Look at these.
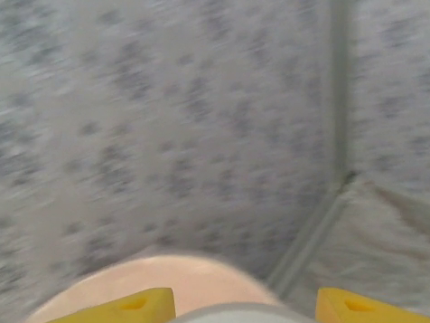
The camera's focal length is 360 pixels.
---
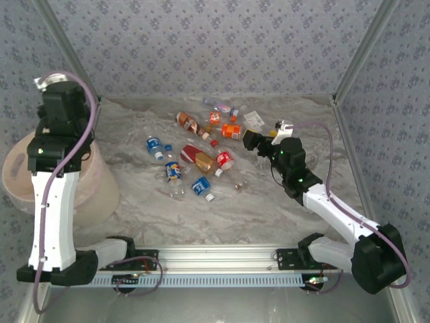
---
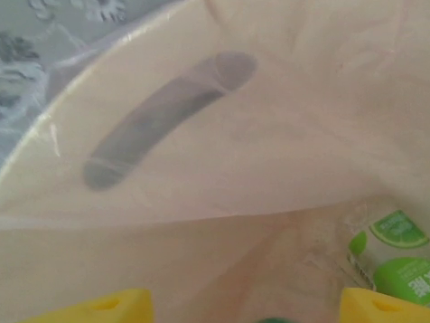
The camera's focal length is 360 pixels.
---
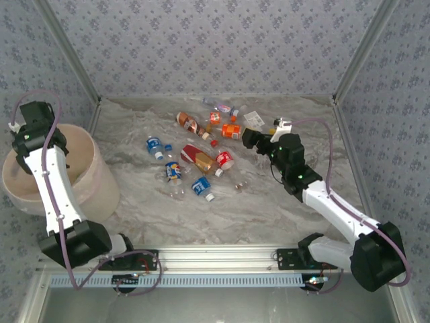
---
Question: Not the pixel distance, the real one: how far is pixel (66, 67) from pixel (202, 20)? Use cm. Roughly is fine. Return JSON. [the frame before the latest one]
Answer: {"answer_cm": 5}

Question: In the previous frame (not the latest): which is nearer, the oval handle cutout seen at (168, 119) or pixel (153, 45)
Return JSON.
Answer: {"answer": "pixel (153, 45)"}

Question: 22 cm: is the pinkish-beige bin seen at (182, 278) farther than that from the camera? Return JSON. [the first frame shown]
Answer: {"answer": true}

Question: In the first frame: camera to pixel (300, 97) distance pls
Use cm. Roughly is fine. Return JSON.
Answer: {"answer_cm": 54}

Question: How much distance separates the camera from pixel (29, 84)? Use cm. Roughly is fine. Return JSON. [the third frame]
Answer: {"answer_cm": 12}

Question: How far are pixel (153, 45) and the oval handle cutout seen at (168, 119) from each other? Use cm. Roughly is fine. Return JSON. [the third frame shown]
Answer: {"answer_cm": 4}

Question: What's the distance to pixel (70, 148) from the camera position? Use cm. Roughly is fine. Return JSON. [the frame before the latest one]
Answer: {"answer_cm": 13}

